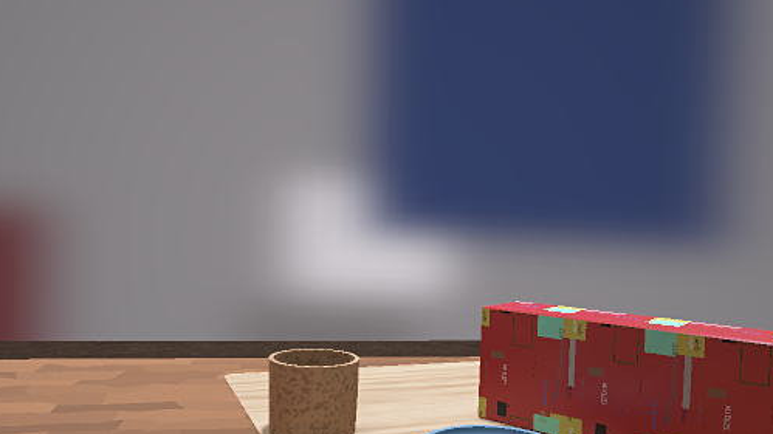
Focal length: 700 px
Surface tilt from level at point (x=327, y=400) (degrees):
89
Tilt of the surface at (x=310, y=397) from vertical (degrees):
1
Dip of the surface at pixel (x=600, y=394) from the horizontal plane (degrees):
90
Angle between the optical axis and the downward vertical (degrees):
90
